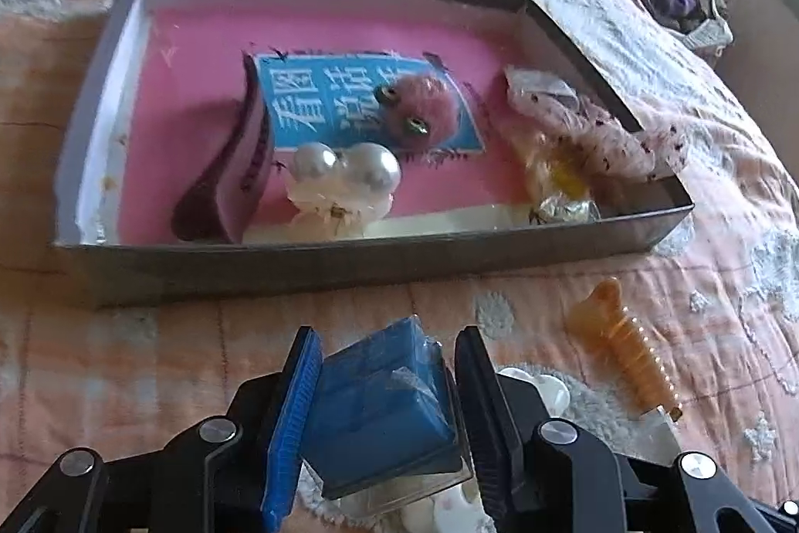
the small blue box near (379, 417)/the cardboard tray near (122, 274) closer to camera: The small blue box.
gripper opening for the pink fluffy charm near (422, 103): 1.5 inches.
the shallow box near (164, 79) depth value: 9.2 inches.
